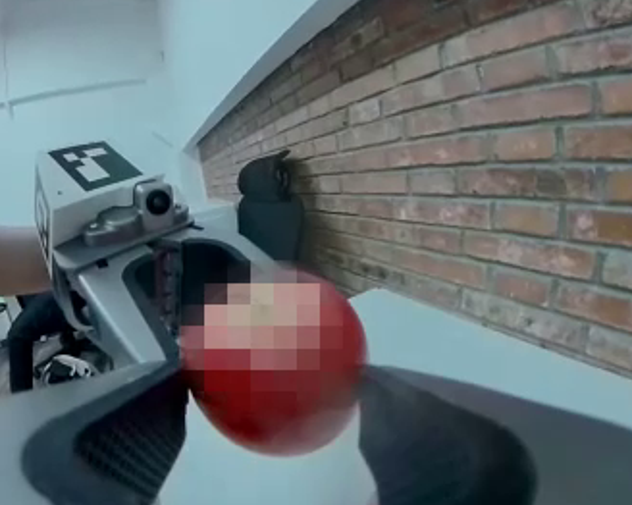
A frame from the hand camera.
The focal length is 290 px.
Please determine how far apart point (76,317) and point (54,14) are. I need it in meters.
It's about 3.162 meters.
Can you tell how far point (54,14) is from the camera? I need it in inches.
Roughly 55.5 inches.
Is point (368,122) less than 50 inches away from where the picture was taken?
yep
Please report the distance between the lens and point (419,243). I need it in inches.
25.4 inches from the camera.
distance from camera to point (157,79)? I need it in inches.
Depth: 81.4 inches.
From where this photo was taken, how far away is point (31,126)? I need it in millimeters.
Depth: 1560 millimeters.
